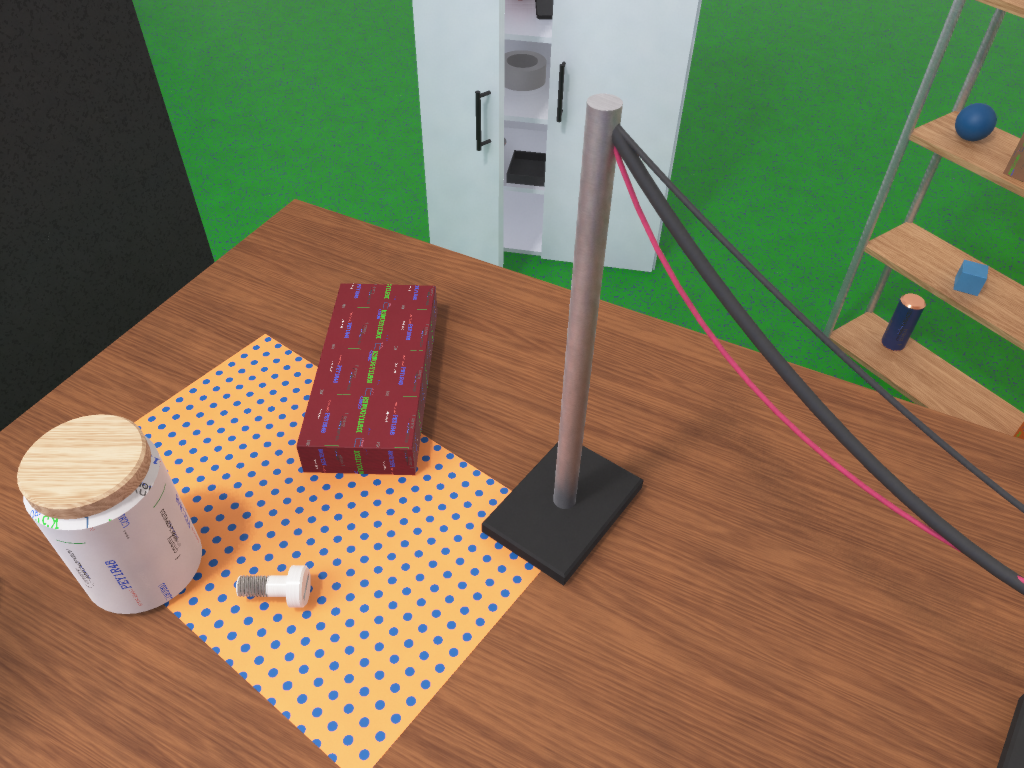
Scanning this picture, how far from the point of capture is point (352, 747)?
531mm

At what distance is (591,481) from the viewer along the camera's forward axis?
0.67 meters

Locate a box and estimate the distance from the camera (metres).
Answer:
(371,382), 0.713 metres

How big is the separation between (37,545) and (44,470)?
0.16m

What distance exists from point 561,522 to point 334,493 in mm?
192

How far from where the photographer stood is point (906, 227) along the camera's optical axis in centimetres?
175.1

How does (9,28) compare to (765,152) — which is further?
(765,152)

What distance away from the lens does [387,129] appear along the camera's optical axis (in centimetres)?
255.6

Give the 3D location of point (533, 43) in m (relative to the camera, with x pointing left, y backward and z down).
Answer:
(-0.053, -2.003, -0.846)

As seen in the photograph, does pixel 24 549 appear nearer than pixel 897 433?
Yes

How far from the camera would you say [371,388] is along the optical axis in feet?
2.32

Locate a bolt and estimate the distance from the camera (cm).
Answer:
(278, 586), 58.8 cm

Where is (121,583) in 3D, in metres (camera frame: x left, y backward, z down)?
(0.271, -0.560, 0.139)

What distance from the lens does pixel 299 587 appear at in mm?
581

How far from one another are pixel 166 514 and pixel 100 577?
0.06m

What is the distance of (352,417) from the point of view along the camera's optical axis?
68.4cm

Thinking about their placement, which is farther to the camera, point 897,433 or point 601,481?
point 897,433

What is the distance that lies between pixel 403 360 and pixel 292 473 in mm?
139

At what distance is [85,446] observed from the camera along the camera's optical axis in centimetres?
53.2
